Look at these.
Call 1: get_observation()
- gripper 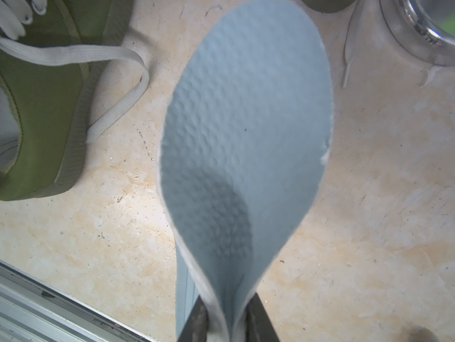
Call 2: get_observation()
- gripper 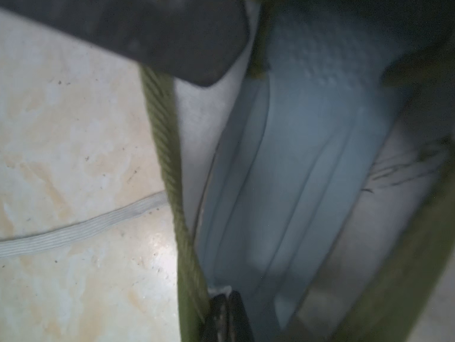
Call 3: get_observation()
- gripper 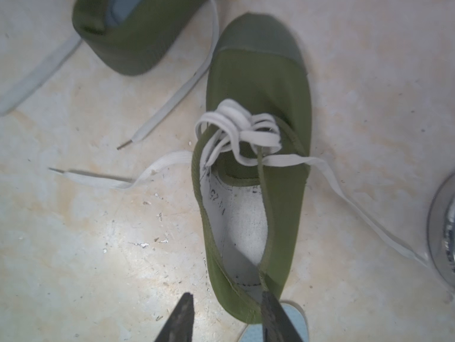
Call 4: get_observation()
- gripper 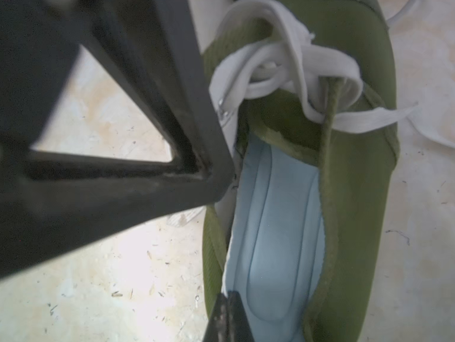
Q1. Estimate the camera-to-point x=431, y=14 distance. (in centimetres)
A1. 17.3 centimeters

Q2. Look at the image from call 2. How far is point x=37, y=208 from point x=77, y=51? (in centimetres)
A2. 11.6 centimeters

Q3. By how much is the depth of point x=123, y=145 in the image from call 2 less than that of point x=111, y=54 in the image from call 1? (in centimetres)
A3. 2.8 centimeters

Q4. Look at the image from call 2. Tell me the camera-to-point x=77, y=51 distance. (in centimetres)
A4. 15.5 centimeters

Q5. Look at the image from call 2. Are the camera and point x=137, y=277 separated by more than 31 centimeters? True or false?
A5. false

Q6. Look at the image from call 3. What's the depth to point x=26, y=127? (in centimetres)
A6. 21.7 centimeters

